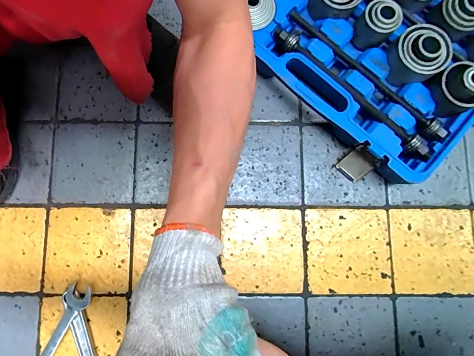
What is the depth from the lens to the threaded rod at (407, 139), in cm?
51.6
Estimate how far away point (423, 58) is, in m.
0.487
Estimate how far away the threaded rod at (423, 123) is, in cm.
52.9
